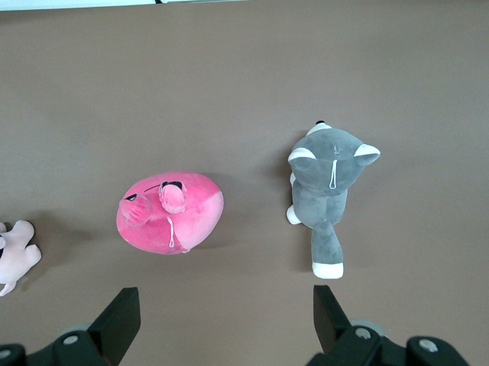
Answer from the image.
> Gripper pointing at the pink toy at (170, 212) with under 5 cm of offset from its axis?
[A] No
[B] Yes
[A]
> How far should you strafe to line up with the grey-and-white husky plush at (327, 187)?
[A] left 14 cm
[B] right 14 cm
[B]
> fingertips to the grey-and-white husky plush at (327, 187), forward component along the gripper's pointing direction only?
[A] 21 cm
[B] 47 cm
[C] 14 cm
[D] 31 cm
[D]
> What is the forward (approach-axis) distance from the jaw tips to the pink toy at (170, 212)?
[A] 59 cm
[B] 27 cm
[C] 40 cm
[D] 87 cm
[B]
